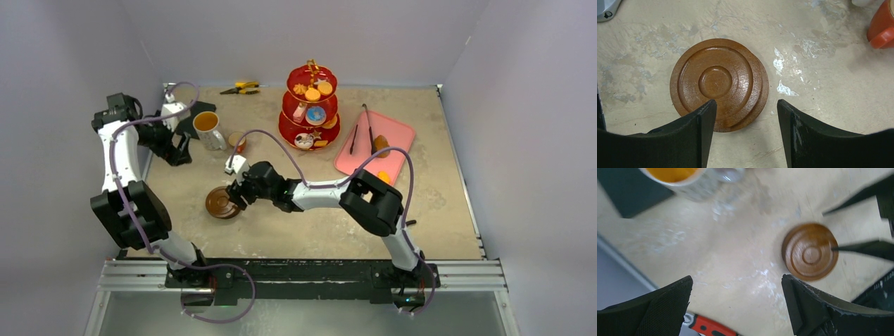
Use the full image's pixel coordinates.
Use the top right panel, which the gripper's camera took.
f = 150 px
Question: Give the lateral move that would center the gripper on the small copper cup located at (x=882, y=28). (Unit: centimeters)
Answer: 15.5cm right, approximately.

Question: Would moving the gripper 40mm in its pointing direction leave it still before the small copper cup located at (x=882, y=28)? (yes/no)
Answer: Yes.

